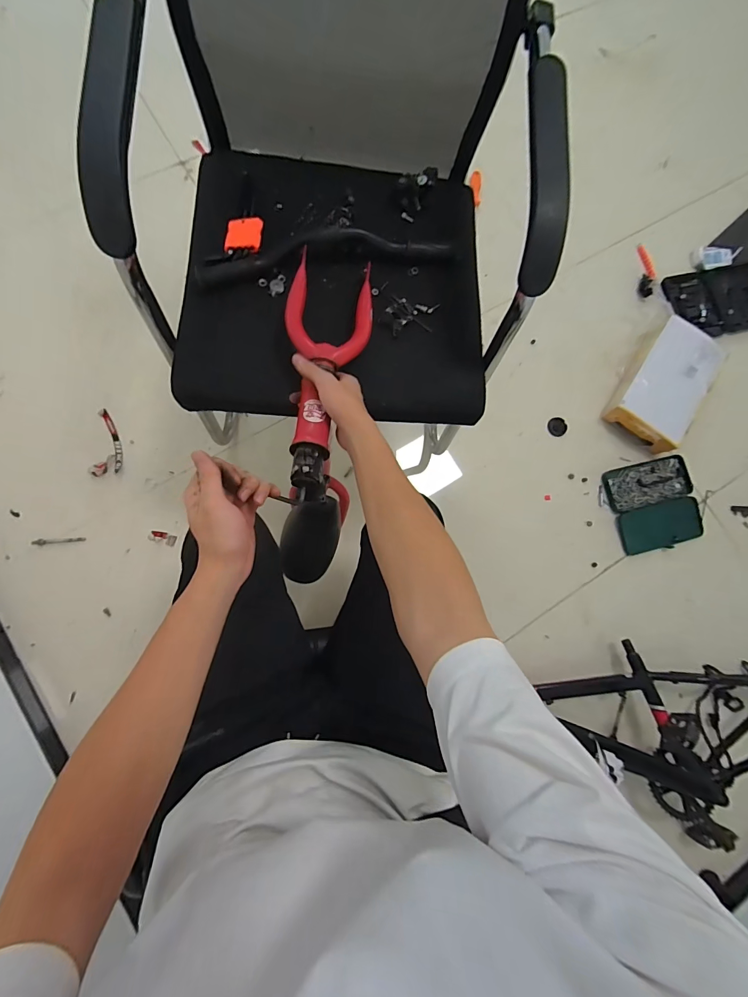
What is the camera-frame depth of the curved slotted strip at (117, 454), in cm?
98.5
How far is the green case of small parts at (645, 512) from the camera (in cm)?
113.2
